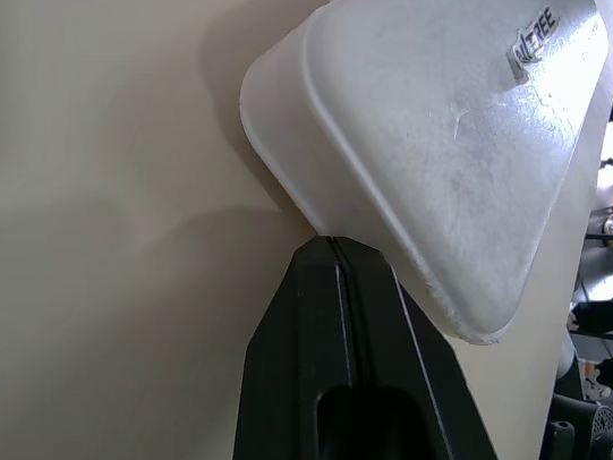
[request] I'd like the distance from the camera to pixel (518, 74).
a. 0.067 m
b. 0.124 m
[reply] b
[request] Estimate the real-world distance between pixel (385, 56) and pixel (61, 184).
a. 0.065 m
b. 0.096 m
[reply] a
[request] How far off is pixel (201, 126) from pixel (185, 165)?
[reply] 0.010 m
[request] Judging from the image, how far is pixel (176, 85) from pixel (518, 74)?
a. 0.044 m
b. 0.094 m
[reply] b
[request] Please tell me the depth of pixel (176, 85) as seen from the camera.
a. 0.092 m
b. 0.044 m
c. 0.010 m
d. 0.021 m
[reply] a
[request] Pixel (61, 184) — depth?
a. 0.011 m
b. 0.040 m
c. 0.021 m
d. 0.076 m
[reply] d
